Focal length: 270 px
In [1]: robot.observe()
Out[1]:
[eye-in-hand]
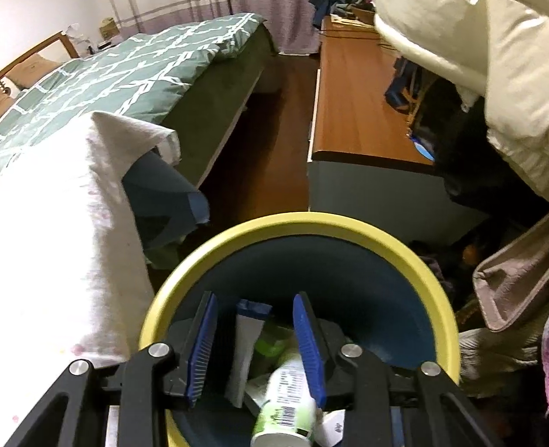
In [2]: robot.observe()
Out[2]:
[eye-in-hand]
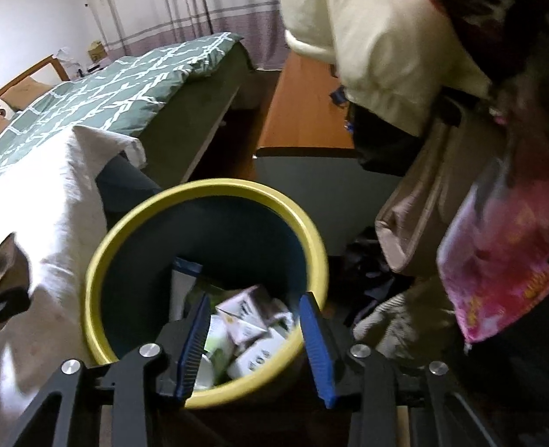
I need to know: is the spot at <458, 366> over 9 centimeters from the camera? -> Yep.
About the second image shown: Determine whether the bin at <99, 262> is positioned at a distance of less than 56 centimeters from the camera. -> Yep.
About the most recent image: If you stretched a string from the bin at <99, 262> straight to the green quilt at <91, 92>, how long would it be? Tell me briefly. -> Estimated: 169.5 centimeters.
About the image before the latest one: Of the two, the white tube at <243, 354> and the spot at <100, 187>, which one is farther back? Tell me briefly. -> The white tube at <243, 354>, by depth.
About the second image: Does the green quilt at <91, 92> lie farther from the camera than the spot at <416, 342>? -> Yep.
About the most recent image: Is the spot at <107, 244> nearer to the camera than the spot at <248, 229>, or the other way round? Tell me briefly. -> The spot at <107, 244>, I think.
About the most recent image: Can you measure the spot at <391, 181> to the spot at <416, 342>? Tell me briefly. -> 34.7 centimeters or so.
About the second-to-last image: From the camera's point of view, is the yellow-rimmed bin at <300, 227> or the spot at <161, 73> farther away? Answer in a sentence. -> The spot at <161, 73> is the more distant one.
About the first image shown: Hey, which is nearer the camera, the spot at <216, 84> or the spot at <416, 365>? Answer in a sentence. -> It looks like the spot at <416, 365> is nearer.
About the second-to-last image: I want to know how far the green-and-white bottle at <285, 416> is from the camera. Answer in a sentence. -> It's roughly 17.8 centimeters from the lens.
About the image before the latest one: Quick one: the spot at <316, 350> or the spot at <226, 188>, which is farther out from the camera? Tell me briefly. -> Farther: the spot at <226, 188>
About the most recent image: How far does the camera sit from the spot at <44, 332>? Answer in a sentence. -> It's about 13.4 centimeters away.
